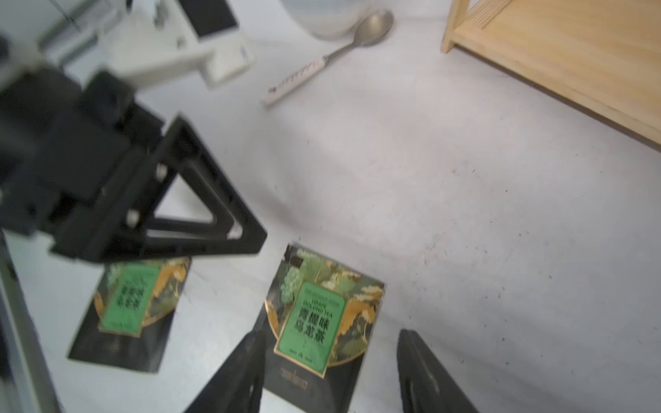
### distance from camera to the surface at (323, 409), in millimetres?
I'd estimate 170 mm.

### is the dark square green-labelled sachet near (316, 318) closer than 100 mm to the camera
No.

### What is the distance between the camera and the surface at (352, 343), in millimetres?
Estimated at 182 mm.

